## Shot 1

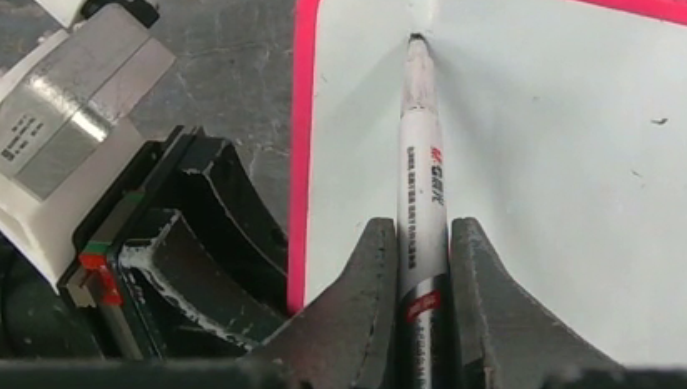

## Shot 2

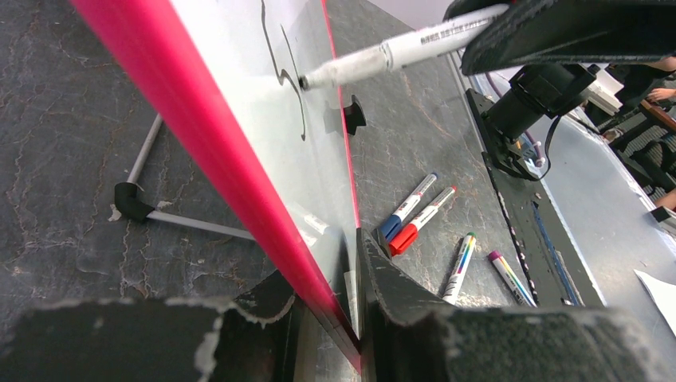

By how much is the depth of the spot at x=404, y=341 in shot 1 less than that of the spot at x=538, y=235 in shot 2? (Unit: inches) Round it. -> 13 inches
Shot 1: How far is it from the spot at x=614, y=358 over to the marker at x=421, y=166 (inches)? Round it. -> 5 inches
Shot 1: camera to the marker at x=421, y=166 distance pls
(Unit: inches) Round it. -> 6 inches
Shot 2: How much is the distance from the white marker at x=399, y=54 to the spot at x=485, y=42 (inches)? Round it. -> 1 inch
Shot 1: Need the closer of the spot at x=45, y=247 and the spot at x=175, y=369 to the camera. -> the spot at x=175, y=369
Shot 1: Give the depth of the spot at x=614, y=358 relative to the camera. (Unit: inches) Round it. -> 9 inches
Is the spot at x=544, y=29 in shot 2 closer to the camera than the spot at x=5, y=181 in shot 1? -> yes
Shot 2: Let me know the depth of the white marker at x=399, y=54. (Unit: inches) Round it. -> 4 inches
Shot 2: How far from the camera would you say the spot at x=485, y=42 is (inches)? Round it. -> 4 inches
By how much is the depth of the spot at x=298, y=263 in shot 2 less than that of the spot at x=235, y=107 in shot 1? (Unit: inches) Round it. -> 14 inches
